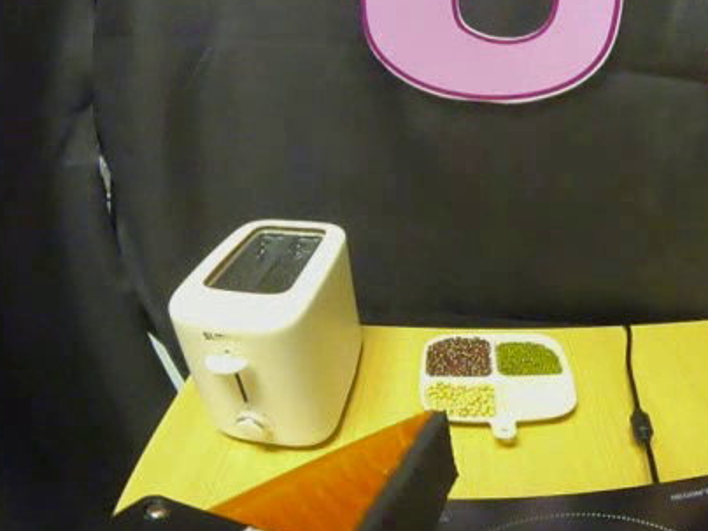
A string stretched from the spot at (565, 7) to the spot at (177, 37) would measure 43 centimeters.
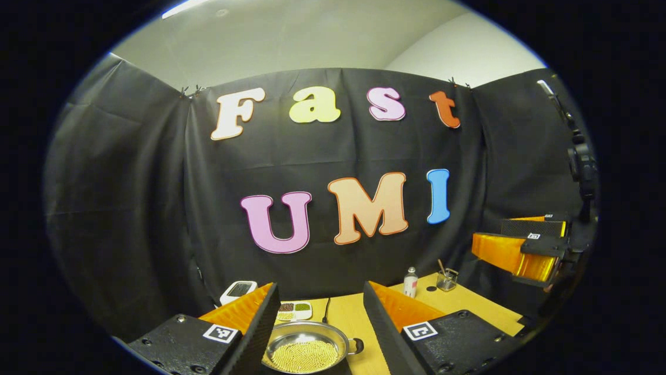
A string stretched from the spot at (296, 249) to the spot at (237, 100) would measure 86 centimeters.
